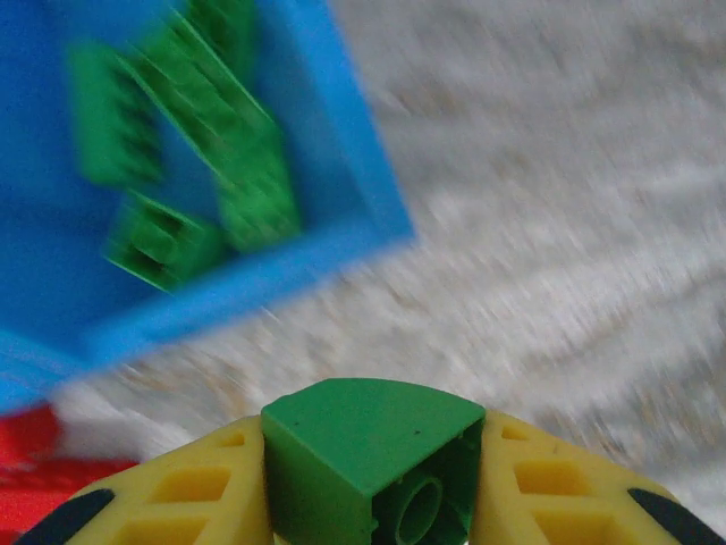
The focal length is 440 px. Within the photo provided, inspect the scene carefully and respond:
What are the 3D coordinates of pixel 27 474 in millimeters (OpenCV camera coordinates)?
(-166, 99, 216)

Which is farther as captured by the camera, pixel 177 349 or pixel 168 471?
pixel 177 349

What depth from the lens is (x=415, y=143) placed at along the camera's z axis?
216 millimetres

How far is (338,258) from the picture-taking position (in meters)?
0.162

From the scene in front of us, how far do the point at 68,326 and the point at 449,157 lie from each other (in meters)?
0.180

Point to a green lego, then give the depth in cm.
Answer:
(363, 437), 7.4 cm

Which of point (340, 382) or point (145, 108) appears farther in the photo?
point (145, 108)

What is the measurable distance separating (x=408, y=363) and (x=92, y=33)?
245 millimetres

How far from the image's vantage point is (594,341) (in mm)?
201

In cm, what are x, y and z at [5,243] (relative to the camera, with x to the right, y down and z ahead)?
(-13.1, -1.1, 16.0)

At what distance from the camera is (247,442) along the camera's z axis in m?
0.079

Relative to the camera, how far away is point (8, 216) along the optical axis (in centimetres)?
16.6

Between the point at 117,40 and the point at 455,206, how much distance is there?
0.662 ft

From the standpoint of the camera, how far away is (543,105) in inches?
8.16

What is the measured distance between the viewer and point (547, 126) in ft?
0.679

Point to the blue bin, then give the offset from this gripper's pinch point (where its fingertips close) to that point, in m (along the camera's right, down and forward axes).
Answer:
(346, 136), offset (-0.006, -0.072, 0.024)

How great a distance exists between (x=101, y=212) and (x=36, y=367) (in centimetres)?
8.4

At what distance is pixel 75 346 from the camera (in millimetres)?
171

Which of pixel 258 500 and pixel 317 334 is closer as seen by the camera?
pixel 258 500
